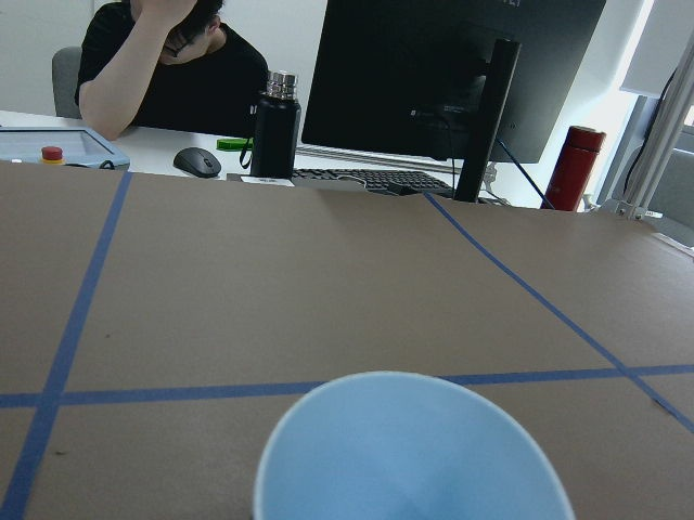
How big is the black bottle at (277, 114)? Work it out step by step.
True span ≈ 16.0 cm
Edges: (272, 176), (282, 72)
Span in pixels = √((282 − 272)² + (176 − 72)²) = 104 px
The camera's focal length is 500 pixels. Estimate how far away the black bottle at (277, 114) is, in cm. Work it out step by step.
Depth = focal length × true span / span in pixels = 500 × 16.0 / 104 = 76.9 cm
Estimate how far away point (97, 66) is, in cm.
106.7
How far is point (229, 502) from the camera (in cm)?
22.8
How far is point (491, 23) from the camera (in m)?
0.79
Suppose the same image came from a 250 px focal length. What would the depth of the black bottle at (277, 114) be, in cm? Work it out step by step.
Depth = focal length × true span / span in pixels = 250 × 16.0 / 104 = 38.5 cm
